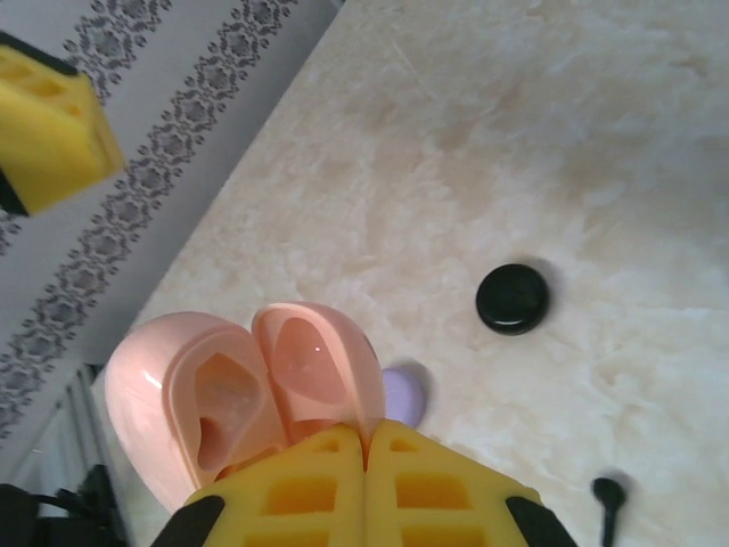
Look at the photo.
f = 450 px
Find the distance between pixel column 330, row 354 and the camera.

About 8.3 centimeters.

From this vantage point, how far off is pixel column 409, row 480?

About 7.1 centimeters.

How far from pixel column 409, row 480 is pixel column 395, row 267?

About 32.1 centimeters.

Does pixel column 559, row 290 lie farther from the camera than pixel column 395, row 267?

No.

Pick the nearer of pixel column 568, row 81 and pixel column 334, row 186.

Pixel column 568, row 81.

